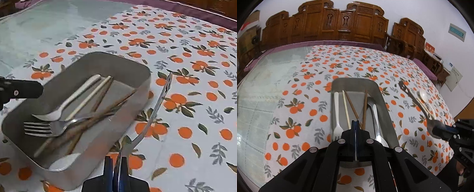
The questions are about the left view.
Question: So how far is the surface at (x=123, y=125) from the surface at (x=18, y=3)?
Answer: 65.8 inches

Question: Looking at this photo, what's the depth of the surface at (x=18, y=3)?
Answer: 55.7 inches

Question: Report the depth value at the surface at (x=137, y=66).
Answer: 12.0 inches

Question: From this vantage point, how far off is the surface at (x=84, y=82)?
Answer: 13.8 inches

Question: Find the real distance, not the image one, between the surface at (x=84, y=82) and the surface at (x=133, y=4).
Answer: 20.4 inches

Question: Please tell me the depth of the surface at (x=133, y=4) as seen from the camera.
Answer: 28.6 inches

